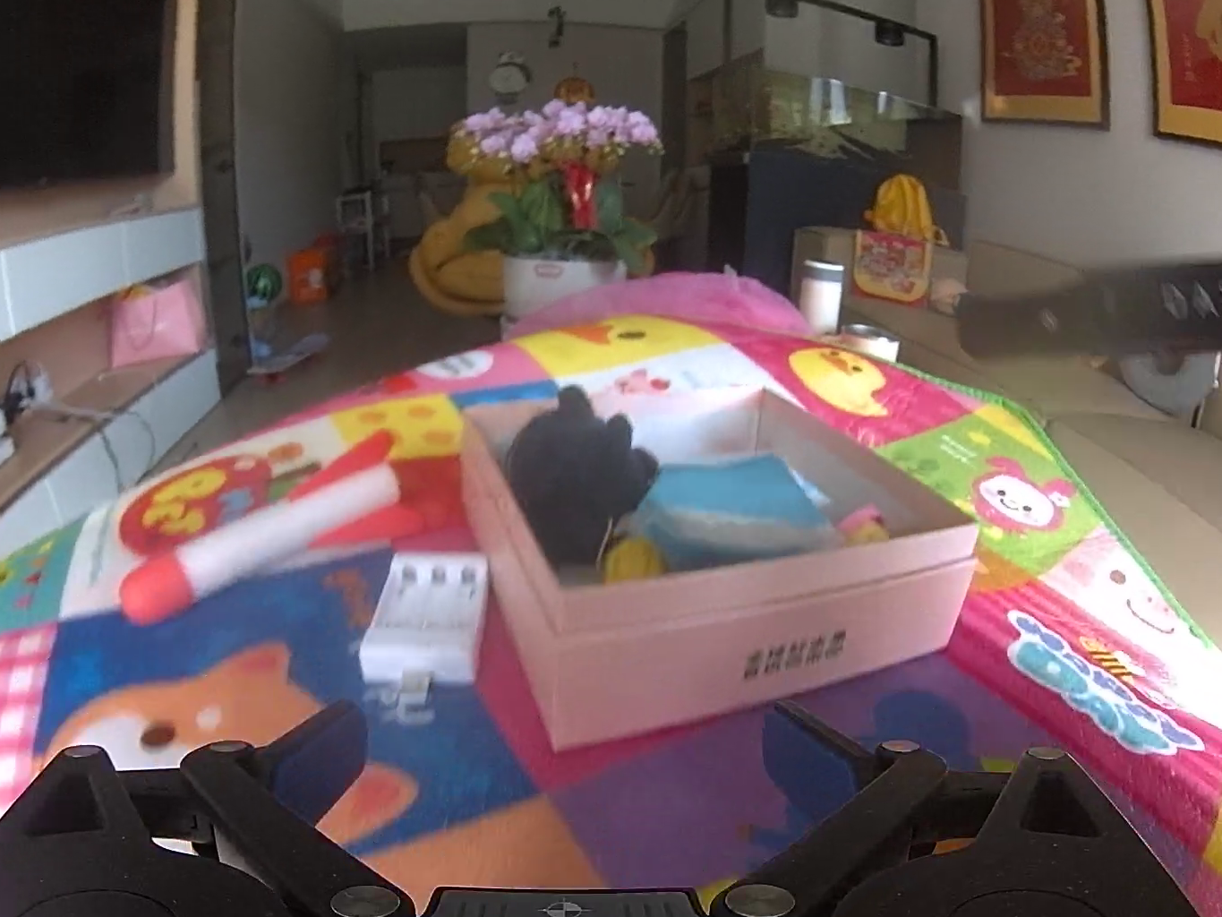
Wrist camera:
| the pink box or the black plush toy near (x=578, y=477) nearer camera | The pink box. |
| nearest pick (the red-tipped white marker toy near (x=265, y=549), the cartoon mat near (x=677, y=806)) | The cartoon mat. |
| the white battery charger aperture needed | 4.8 centimeters. |
